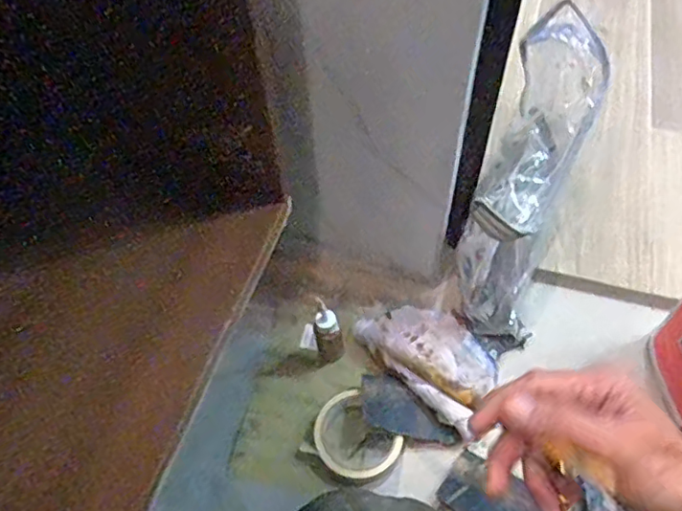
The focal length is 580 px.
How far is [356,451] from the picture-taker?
62.8cm

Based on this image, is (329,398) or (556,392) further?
(329,398)

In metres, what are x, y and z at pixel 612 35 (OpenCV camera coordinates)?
(0.484, -0.392, 1.010)

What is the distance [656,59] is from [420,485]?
859 mm

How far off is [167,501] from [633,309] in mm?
598

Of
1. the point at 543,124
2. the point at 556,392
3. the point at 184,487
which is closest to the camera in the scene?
the point at 556,392

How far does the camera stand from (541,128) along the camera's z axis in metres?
0.789

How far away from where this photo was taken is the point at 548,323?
75.8cm

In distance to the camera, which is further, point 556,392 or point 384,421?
point 384,421

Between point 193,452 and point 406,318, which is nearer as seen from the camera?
point 193,452

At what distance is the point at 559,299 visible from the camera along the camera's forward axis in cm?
74.9

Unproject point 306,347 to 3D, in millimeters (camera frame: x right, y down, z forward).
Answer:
(-42, 113, 711)

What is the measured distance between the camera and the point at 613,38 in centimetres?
101.0

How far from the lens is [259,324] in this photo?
705mm

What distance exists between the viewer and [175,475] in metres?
0.625

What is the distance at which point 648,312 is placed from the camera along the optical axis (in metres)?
0.724

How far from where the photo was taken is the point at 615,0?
1083mm

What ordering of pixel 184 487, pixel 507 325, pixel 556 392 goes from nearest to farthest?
pixel 556 392 → pixel 184 487 → pixel 507 325

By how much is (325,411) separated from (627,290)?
1.366 feet

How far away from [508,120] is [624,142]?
0.593 feet

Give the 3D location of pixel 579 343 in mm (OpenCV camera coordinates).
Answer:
(317, 116, 754)

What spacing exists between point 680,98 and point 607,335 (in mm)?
481
